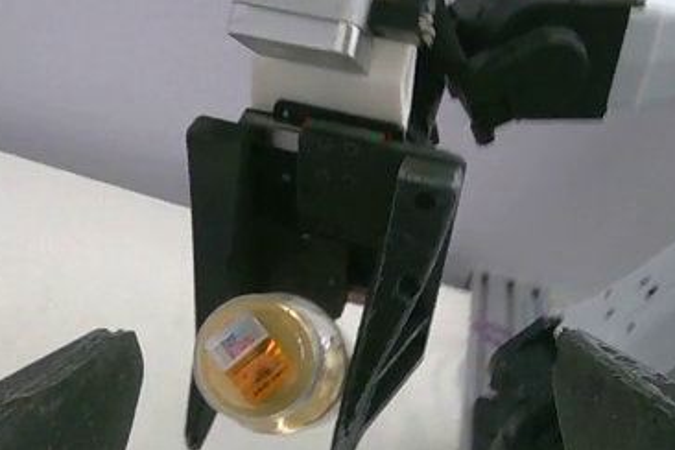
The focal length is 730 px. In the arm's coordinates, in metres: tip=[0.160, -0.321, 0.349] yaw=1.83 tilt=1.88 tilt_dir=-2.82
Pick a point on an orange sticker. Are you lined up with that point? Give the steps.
Orange sticker: at (260, 371)
Spot straight below the gripper: below the image
Gap right in the image ≈ -0.015 m
Gap up in the image ≈ 0.054 m
Image right, in the arm's axes = (cos(yaw), sin(yaw)) = (cos(1.83), sin(1.83)) = (-0.256, 0.967)
Image up, in the arm's axes = (-sin(yaw), cos(yaw)) = (-0.967, -0.256)
Move = gap right × image right + gap up × image up = -0.015 × (-0.256, 0.967) + 0.054 × (-0.967, -0.256) = (-0.048, -0.028) m
Target = tip + move = (0.160, -0.321) + (-0.048, -0.028) = (0.112, -0.349) m
Distance to move = √((-0.048)² + (-0.028)²) = 0.056 m
Lined up (within 0.02 m)? 0.056 ≥ 0.02, so no
